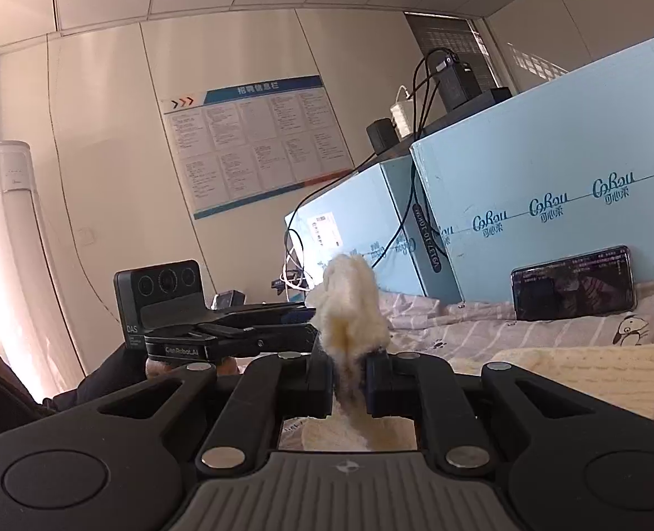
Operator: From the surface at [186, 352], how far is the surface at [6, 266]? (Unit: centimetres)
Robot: 162.7
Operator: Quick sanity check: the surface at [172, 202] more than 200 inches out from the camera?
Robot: No
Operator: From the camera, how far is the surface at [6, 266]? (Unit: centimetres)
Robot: 136.1
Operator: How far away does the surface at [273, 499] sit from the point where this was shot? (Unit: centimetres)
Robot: 4.9
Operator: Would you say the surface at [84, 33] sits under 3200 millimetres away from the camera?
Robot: Yes
